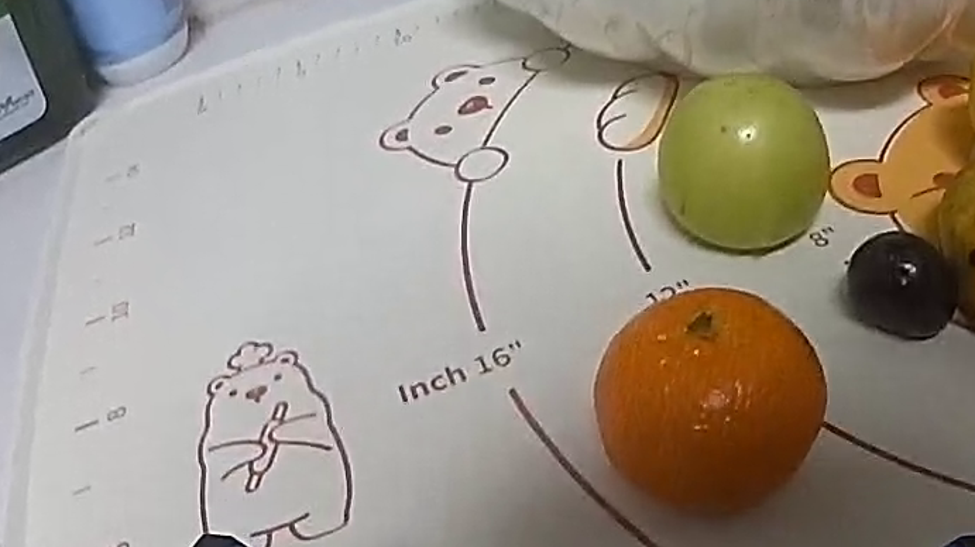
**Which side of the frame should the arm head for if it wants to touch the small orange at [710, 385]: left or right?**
right

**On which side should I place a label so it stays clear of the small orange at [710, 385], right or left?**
left

